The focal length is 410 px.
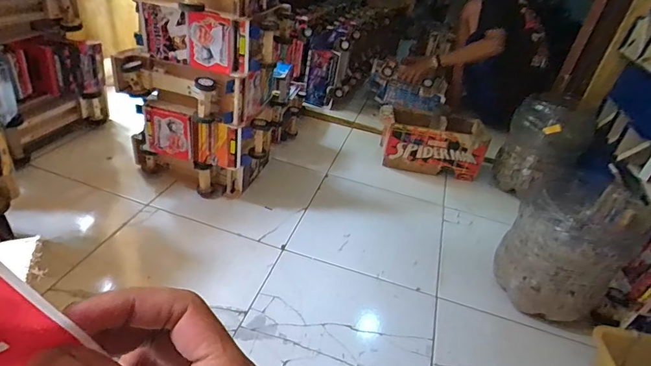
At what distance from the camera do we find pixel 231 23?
2.842ft

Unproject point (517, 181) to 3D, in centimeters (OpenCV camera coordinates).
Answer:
(59.5, -0.5, 126.2)

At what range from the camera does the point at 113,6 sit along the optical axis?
5.403 feet

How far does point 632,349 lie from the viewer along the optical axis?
776 mm

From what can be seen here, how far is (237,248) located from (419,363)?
49.6 centimetres

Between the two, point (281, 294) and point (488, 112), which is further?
point (488, 112)

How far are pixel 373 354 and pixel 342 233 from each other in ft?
1.164

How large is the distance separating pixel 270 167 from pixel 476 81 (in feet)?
3.090

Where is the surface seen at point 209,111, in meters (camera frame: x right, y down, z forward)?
(-0.276, -0.168, 0.963)

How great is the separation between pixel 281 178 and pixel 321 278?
417 millimetres

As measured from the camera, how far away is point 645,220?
0.873 metres

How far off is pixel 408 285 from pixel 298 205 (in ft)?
1.276

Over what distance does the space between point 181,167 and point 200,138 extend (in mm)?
181

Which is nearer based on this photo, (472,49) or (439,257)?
(439,257)

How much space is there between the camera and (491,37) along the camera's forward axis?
4.786 ft

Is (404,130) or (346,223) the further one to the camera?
(404,130)

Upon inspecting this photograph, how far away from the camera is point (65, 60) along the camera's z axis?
3.711ft

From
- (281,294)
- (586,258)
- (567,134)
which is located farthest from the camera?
(567,134)

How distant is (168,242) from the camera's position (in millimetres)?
1005

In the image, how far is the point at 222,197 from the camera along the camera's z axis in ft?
3.796

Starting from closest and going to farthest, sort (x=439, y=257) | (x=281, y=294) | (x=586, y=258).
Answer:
1. (x=586, y=258)
2. (x=281, y=294)
3. (x=439, y=257)

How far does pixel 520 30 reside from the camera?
1534 millimetres

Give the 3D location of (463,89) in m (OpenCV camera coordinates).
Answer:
(0.584, -0.394, 1.722)
